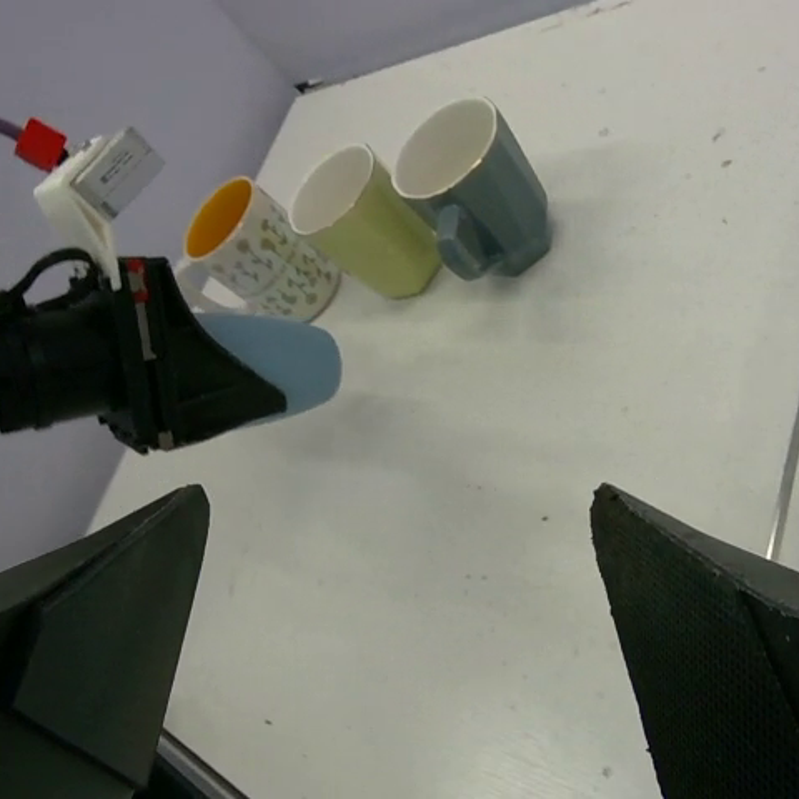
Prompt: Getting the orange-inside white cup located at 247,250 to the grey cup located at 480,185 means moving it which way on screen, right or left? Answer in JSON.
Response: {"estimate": "right"}

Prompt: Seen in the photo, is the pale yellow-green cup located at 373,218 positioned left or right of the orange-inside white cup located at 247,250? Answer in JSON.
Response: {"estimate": "right"}

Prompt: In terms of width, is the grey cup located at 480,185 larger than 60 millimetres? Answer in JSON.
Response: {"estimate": true}

